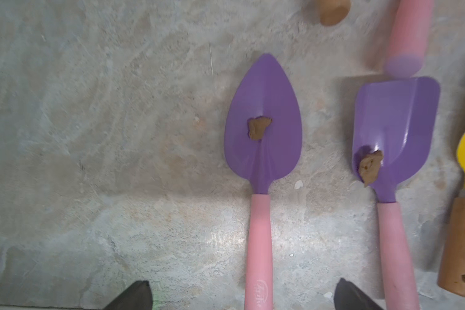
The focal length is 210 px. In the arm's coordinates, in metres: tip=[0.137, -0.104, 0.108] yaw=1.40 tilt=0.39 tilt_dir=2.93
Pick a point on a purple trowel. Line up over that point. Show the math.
Purple trowel: pixel (262, 160)
Going straight down, the gripper lands at: (241, 217)
Gap right in the picture ≈ 0.019 m
Gap up in the picture ≈ 0.052 m
Picture right, in the arm's axes = (cos(yaw), sin(yaw)) = (cos(1.40), sin(1.40)) = (0.170, 0.985)
Picture up, in the arm's axes = (-sin(yaw), cos(yaw)) = (-0.985, 0.170)
Move = gap right × picture right + gap up × picture up = 0.019 × (0.170, 0.985) + 0.052 × (-0.985, 0.170) = (-0.048, 0.028) m
New position = tip + move = (0.137, -0.104) + (-0.048, 0.028) = (0.089, -0.076) m
Distance to move = √((-0.048)² + 0.028²) = 0.056 m
Lined up already (within 0.02 m)? 0.056 ≥ 0.02, so no
